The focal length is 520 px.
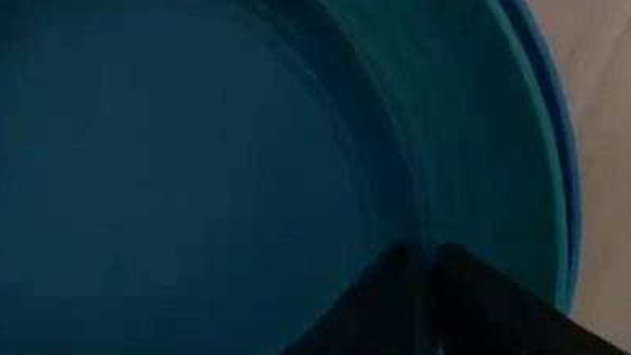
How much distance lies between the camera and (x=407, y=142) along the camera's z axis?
0.148 meters

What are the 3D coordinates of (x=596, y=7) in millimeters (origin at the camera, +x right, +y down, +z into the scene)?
(91, -56, 158)

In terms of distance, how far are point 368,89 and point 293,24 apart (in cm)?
3.0

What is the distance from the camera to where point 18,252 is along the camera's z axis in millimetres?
186

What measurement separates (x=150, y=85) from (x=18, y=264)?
0.075m

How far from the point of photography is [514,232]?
136 mm

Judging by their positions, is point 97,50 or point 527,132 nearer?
point 527,132

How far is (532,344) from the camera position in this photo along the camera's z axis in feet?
0.199

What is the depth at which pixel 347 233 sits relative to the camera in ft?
0.534

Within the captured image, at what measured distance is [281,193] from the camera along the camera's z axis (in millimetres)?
170

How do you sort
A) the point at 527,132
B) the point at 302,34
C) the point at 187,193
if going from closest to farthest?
the point at 527,132, the point at 302,34, the point at 187,193

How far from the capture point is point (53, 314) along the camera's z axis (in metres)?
0.183

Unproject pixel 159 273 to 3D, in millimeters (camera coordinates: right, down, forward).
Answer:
(-50, 32, 179)

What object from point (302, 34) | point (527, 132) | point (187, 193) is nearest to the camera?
point (527, 132)

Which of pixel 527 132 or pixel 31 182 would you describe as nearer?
pixel 527 132

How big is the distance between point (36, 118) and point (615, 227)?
0.196 meters

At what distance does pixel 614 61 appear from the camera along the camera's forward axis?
0.521 ft

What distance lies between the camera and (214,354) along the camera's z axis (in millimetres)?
175

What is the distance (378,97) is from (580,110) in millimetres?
71

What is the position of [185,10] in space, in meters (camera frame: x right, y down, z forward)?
(-0.039, -0.051, 0.167)

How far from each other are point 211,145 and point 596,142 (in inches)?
5.00

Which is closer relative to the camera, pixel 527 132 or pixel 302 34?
pixel 527 132
